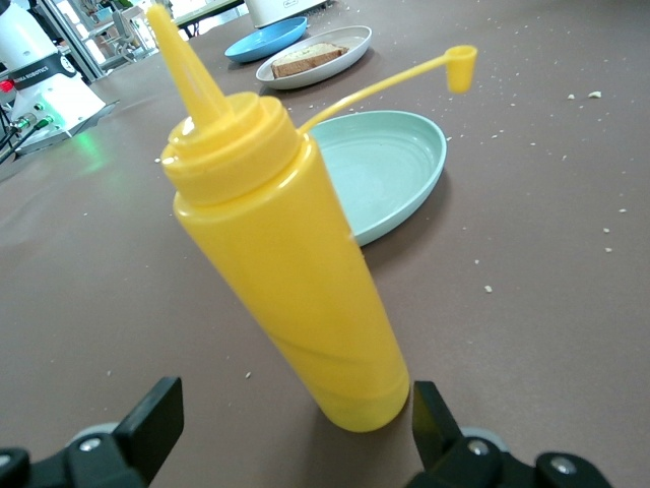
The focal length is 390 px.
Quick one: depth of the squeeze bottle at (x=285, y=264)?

Roughly 0.114 m.

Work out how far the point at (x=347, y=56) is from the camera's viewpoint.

0.568 m from the camera.

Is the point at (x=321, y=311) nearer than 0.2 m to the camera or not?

yes

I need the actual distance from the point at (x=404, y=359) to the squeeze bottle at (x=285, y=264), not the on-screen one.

About 0.121 m apart.

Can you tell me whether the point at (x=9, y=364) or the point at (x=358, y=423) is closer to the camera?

The point at (x=358, y=423) sits closer.

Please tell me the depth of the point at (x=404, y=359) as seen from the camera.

Close to 0.208 m.

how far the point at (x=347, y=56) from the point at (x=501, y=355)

Around 0.502 m.

